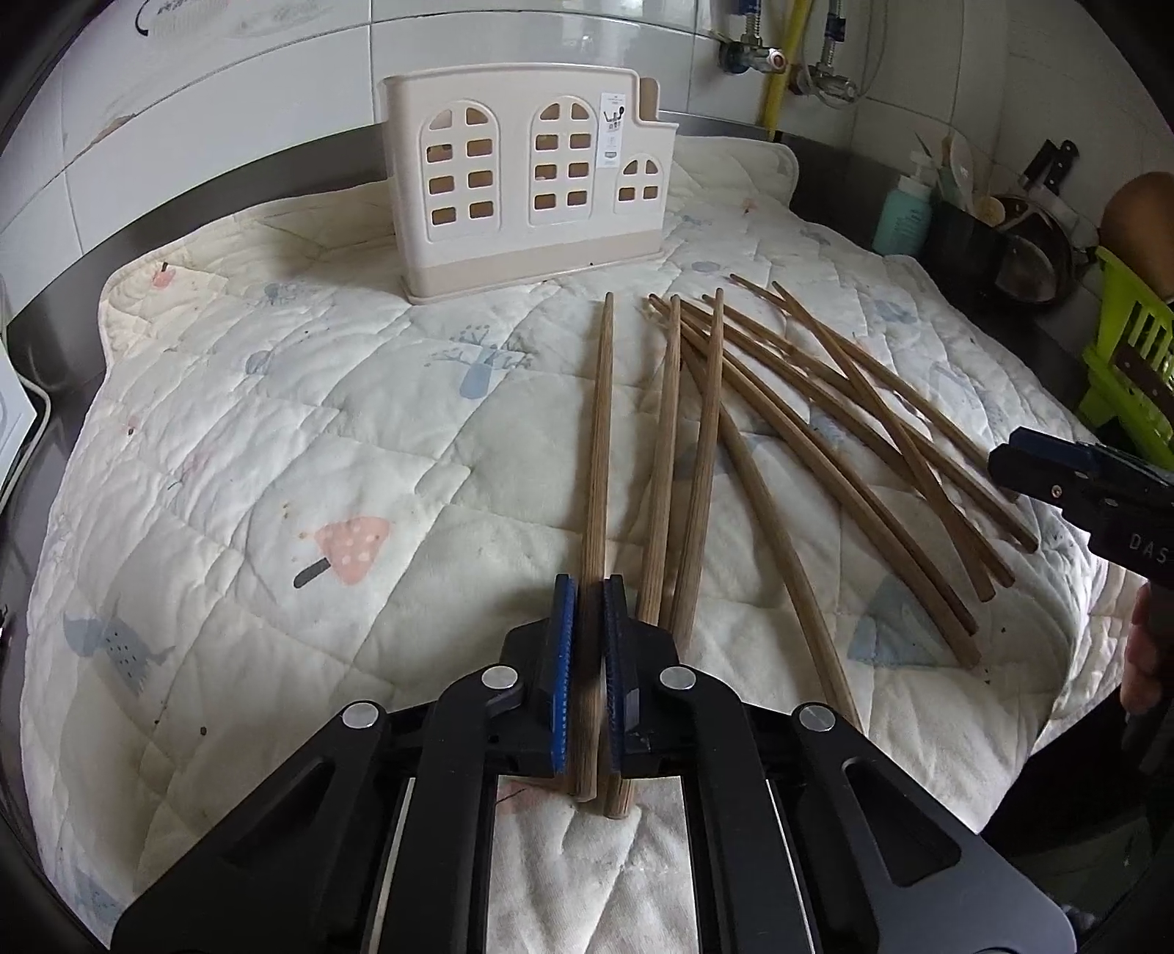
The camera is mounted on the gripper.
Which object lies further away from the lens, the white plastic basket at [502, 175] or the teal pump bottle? The teal pump bottle
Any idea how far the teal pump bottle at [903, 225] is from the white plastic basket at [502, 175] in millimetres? 500 millimeters
